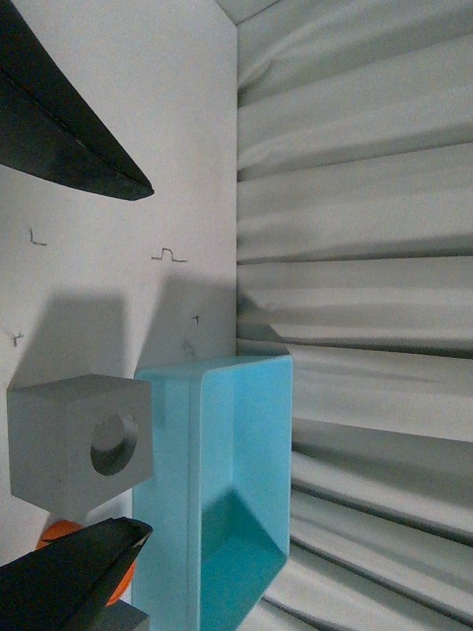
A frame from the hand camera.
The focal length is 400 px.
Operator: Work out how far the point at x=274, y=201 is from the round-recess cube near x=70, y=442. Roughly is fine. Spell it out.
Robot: forty-five centimetres
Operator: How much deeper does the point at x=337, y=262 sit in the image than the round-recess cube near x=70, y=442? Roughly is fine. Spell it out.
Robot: twenty-six centimetres
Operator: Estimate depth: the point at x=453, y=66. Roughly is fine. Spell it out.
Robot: forty-five centimetres
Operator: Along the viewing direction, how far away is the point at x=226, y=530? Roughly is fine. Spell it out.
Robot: sixty-two centimetres
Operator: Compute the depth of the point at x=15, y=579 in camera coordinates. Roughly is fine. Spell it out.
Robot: eight centimetres
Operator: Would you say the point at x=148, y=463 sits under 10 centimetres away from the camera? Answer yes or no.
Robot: no
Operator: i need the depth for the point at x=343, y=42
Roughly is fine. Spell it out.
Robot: fifty-four centimetres
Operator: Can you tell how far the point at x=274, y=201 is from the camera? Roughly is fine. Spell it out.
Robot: sixty centimetres
